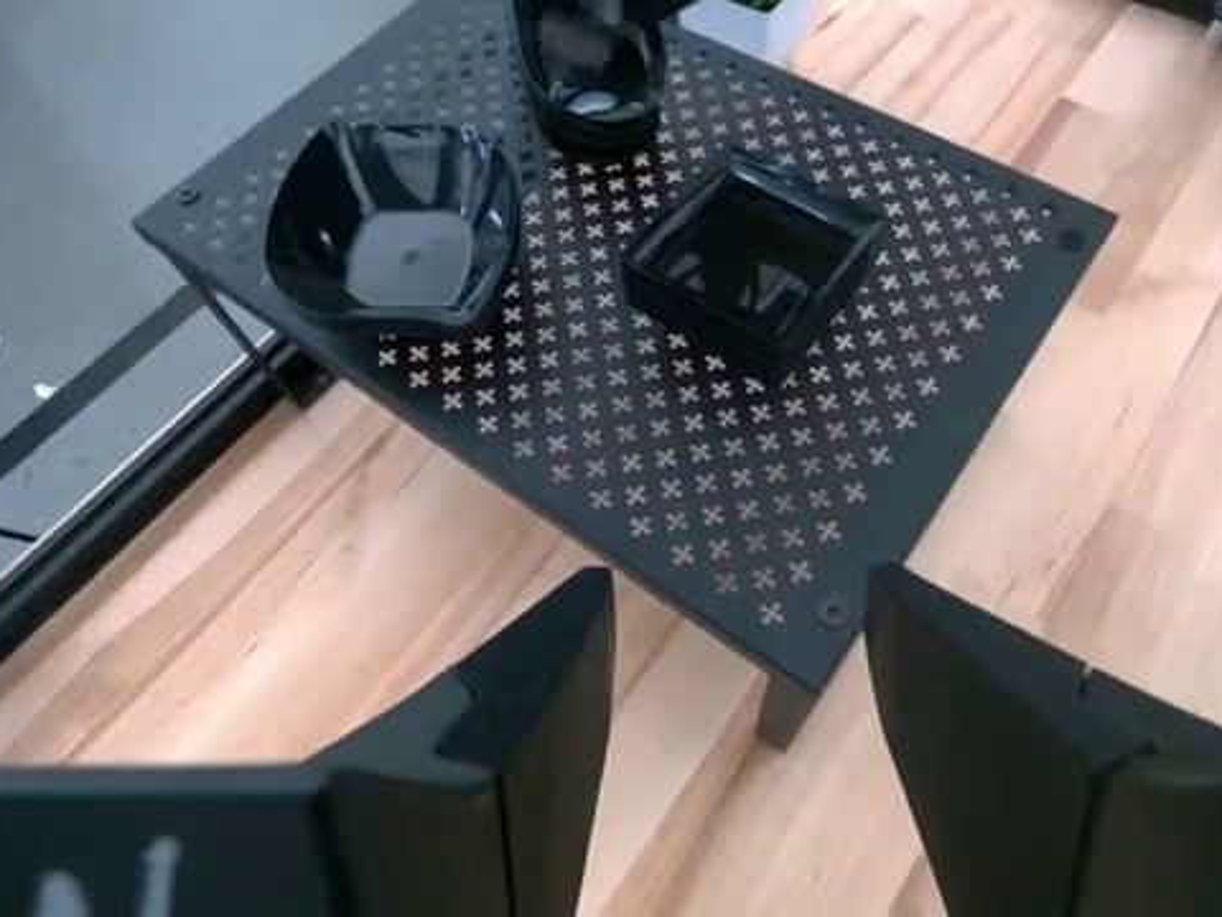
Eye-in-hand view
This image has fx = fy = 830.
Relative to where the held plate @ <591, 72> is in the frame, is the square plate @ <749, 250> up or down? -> down
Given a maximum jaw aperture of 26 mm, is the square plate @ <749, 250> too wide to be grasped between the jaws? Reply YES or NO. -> YES
